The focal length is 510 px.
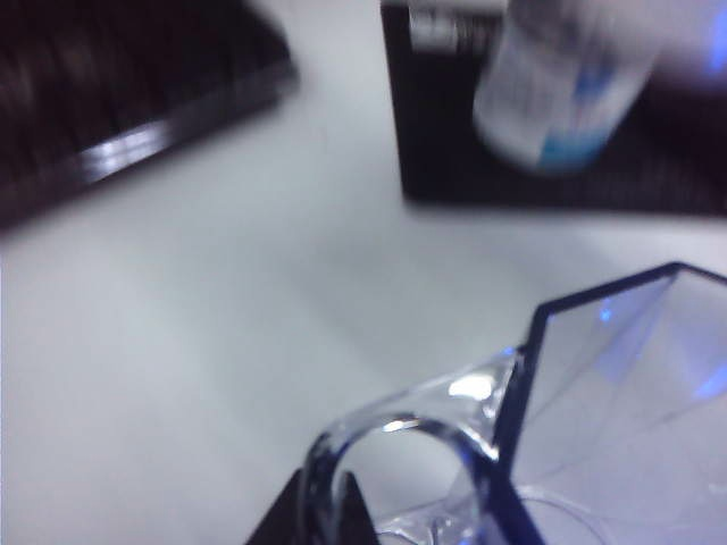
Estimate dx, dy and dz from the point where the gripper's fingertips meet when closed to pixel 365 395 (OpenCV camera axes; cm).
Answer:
(0.6, 1.4, 12.4)

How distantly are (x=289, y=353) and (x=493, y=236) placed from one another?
0.127m

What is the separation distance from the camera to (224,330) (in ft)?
0.739

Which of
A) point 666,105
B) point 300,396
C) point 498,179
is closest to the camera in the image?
point 300,396

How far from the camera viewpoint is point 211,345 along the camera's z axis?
0.221 m

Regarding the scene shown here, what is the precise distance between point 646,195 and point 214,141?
0.254 metres

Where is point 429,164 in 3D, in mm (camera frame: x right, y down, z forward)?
(33, -64, 298)

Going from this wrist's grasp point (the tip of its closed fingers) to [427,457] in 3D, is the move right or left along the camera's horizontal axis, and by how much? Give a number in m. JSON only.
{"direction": "right", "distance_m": 0.031}

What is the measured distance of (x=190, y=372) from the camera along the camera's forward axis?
0.700ft

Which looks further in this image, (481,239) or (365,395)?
(481,239)

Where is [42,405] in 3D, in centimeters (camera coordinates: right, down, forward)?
(-12.6, 5.0, 19.8)

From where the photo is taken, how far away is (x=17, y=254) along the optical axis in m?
0.230

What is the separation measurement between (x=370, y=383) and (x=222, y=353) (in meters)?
0.065

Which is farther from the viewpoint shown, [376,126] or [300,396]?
[376,126]

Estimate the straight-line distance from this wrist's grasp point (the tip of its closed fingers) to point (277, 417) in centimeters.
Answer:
11.9

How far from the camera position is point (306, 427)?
208 mm

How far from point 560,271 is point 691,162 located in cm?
13.7

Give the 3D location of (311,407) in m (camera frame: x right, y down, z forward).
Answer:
(-0.025, 0.055, 0.213)

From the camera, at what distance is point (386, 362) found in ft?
0.750

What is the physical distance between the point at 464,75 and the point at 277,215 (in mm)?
173

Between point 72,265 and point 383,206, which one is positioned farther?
point 383,206

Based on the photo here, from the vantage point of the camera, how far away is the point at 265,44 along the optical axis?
27.0 centimetres

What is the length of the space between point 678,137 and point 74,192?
34.9cm

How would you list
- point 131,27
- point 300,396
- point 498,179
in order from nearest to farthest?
point 300,396 → point 131,27 → point 498,179

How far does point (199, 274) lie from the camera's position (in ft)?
0.782

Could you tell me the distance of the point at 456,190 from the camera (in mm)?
290

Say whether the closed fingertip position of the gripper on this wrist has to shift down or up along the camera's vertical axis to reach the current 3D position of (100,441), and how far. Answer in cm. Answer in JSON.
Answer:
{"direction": "down", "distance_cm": 2.5}
